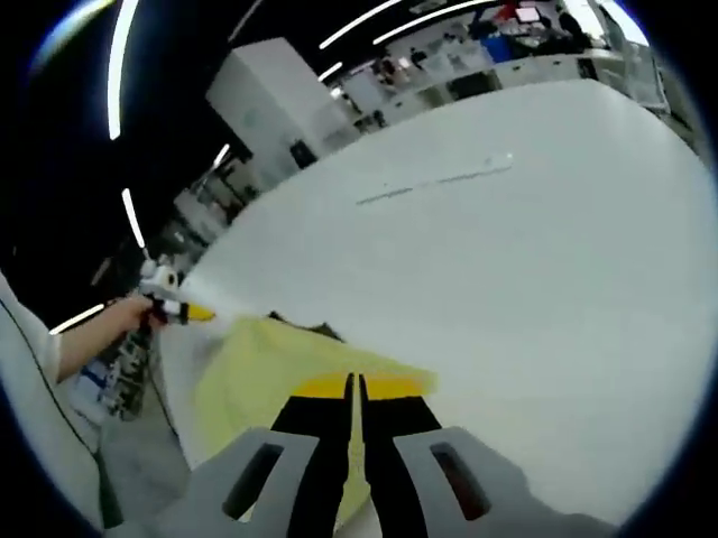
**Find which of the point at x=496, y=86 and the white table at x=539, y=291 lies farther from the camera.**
point at x=496, y=86

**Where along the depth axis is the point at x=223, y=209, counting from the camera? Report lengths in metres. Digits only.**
4.89

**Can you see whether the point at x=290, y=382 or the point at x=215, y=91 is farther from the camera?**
point at x=215, y=91

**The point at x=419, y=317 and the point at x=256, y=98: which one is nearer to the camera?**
point at x=419, y=317

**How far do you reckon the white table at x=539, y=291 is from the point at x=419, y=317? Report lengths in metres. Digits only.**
0.11

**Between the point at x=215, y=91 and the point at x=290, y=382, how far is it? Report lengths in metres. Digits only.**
3.82

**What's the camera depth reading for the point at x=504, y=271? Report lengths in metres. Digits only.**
0.18

